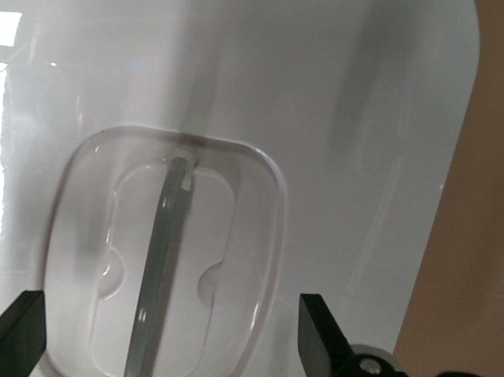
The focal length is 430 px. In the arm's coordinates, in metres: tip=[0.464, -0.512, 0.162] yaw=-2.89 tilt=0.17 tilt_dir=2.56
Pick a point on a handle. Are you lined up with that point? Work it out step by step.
Handle: pixel (164, 248)
Going straight down, the gripper lands at: (169, 265)
Error right in the picture: about -0.003 m
Error up in the picture: about 0.010 m
Picture right, in the arm's axes = (cos(yaw), sin(yaw)) = (cos(-2.89), sin(-2.89)) = (-0.969, -0.249)
Picture up, in the arm's axes = (-sin(yaw), cos(yaw)) = (0.249, -0.969)
Move = error right * picture right + error up * picture up = -0.003 * (-0.969, -0.249) + 0.010 * (0.249, -0.969) = (0.005, -0.009) m
New position = tip + move = (0.464, -0.512) + (0.005, -0.009) = (0.469, -0.521) m
Distance to move = sqrt(0.005^2 + (-0.009)^2) = 0.010 m
Lined up (within 0.02 m)? 0.010 < 0.02, so yes
